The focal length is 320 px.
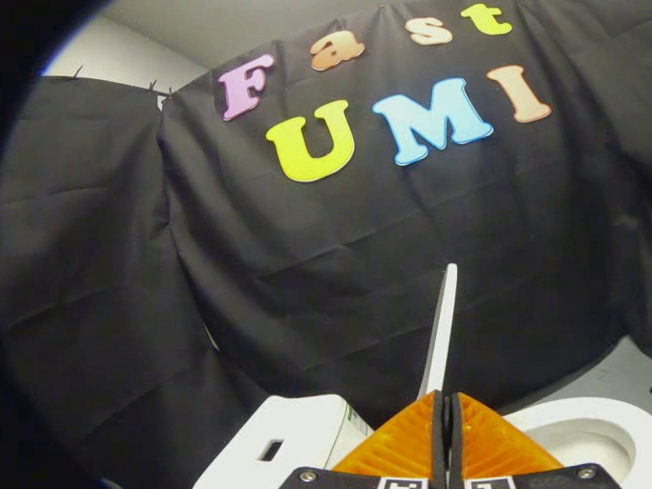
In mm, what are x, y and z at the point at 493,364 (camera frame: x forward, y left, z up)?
(959, -581, -512)

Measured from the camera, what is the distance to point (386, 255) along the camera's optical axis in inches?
41.05

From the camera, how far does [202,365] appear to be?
988 mm

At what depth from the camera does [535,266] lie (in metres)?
0.932

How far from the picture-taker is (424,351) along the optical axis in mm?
1008

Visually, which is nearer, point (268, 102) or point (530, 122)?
point (530, 122)

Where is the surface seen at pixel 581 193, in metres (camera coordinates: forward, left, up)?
(0.903, -0.943, 0.252)

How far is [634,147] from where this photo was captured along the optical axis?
680 millimetres

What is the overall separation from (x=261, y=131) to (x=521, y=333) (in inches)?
52.41

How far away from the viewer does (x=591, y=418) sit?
0.297 meters

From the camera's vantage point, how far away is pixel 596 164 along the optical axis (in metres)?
0.852

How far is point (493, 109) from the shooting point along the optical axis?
969 millimetres

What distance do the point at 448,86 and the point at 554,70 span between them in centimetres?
48.6

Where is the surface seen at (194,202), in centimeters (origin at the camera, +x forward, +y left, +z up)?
(119.2, 54.7, 19.1)

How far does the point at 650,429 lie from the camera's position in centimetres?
18.7

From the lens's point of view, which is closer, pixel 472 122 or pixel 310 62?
pixel 472 122

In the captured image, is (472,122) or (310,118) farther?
(310,118)

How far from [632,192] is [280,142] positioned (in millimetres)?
1391

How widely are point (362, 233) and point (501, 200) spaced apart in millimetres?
506

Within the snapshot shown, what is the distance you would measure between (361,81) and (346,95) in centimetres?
9.2

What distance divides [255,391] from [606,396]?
1.379 meters
